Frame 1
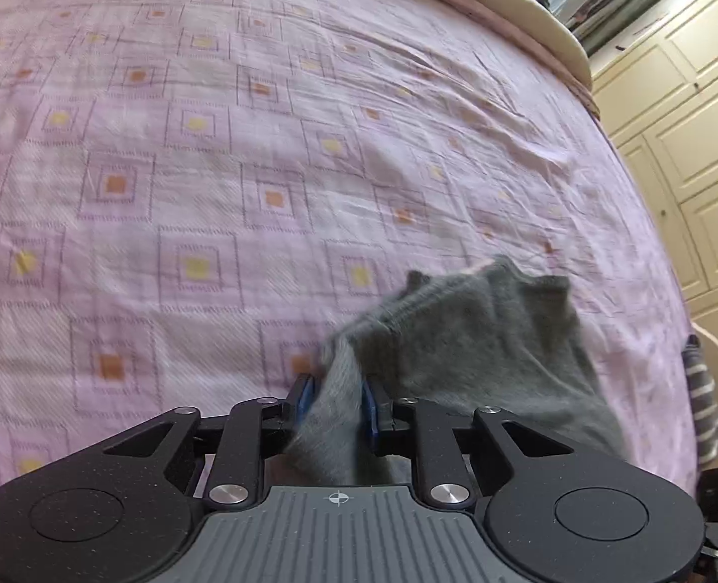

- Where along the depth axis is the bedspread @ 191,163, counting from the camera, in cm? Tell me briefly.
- I'd say 17.0 cm.
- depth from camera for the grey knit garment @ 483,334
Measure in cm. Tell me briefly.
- About 17.7 cm from the camera.
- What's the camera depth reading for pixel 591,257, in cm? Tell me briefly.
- It's about 34.7 cm away.
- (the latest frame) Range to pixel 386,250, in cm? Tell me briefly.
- About 21.0 cm.
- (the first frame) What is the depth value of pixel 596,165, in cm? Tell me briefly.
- Looks like 50.5 cm.
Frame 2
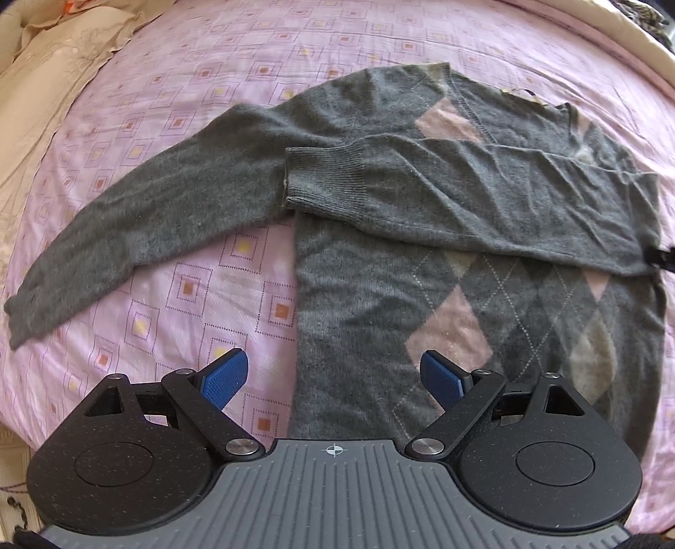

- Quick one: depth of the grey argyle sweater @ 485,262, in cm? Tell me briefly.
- 22.9 cm.
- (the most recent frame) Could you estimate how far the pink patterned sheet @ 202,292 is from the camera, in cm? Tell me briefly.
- That's 23.9 cm.
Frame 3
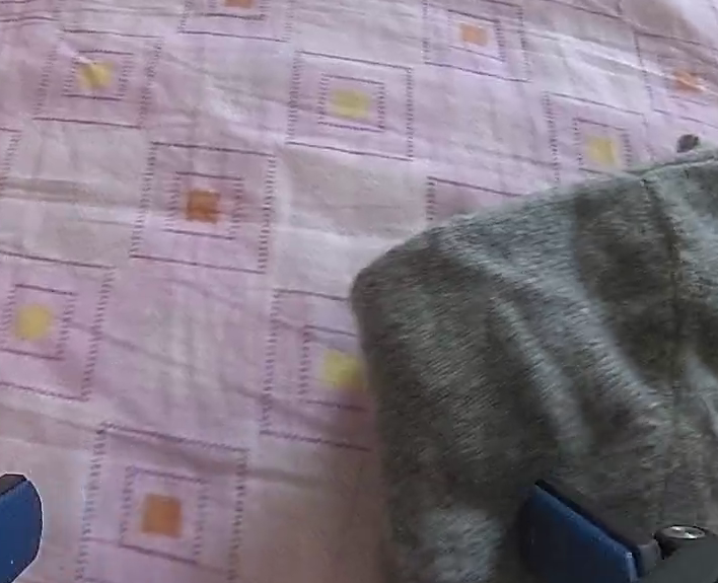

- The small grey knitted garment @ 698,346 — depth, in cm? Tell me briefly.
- It's 17.3 cm away.
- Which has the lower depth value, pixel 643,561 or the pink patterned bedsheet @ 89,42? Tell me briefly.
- Going with pixel 643,561.
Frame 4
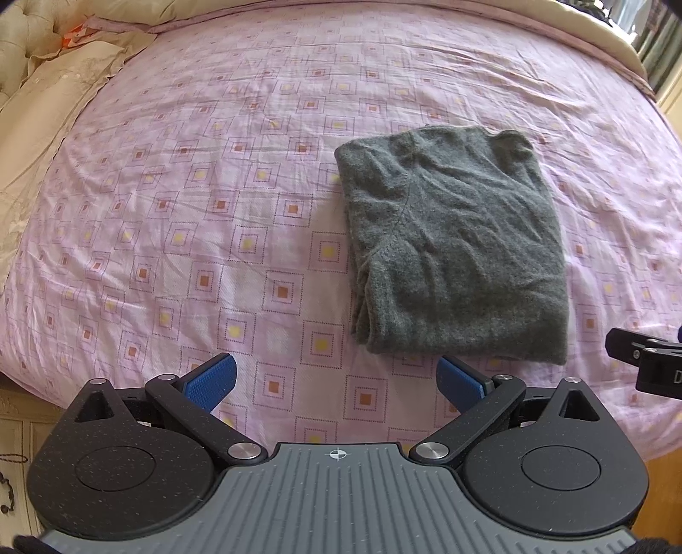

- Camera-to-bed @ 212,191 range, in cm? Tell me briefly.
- About 33.2 cm.
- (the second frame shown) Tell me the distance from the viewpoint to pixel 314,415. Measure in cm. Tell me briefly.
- Its depth is about 20.7 cm.
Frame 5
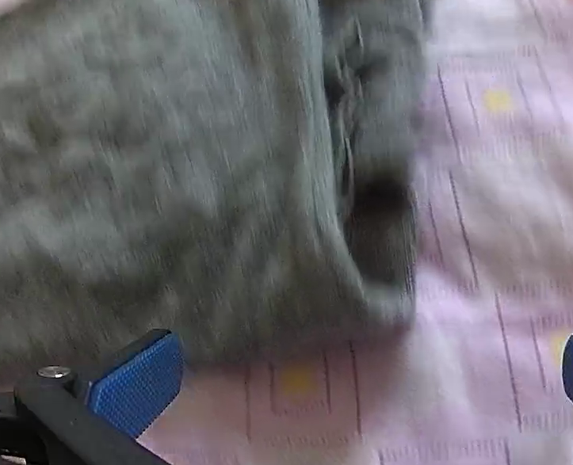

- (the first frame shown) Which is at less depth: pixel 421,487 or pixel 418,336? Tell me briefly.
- Pixel 421,487.
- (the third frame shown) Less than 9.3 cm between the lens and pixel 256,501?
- Nope
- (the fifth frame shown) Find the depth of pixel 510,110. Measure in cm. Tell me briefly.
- Roughly 18.8 cm.
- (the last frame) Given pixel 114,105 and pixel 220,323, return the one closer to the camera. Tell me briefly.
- It looks like pixel 220,323 is nearer.
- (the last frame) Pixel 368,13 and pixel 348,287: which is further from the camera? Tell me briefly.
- pixel 368,13
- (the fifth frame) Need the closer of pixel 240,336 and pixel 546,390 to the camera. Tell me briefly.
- Pixel 546,390, I think.
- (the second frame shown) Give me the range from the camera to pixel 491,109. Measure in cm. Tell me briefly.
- It's 27.4 cm away.
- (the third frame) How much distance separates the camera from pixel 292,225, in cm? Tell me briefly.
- 21.1 cm, roughly.
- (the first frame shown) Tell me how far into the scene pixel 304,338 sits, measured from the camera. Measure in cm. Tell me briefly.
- Maybe 16.6 cm.
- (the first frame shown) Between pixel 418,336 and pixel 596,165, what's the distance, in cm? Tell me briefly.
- 55.2 cm or so.
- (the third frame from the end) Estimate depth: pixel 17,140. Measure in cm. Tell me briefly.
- Its depth is about 21.6 cm.
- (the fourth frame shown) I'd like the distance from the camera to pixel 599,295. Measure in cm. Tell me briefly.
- 27.1 cm from the camera.
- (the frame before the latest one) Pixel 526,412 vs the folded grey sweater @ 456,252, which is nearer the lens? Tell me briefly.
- Pixel 526,412, it seems.
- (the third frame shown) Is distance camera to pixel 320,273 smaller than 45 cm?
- Yep
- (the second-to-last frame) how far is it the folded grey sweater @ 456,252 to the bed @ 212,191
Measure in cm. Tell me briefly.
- Close to 26.5 cm.
